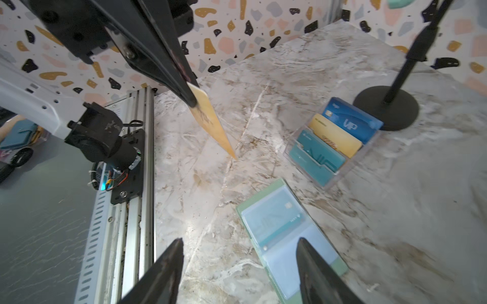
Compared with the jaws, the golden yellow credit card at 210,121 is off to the left.
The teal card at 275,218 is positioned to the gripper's right.
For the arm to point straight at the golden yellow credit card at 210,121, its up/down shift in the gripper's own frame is 4.7 cm up.
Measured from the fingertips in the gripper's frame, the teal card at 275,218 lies 6.2 cm right, 13.8 cm down and 14.6 cm forward.
